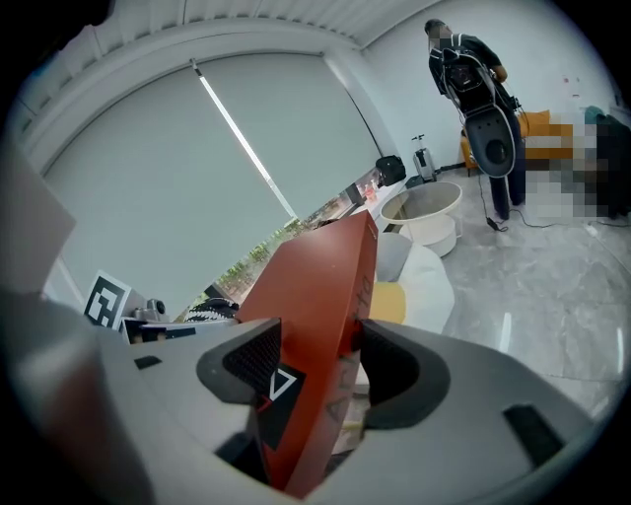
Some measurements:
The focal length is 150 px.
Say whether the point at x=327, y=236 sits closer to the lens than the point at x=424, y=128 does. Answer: Yes.
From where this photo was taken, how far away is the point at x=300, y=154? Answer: It's roughly 1173 mm from the lens.
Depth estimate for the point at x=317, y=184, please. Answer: Close to 1291 mm.
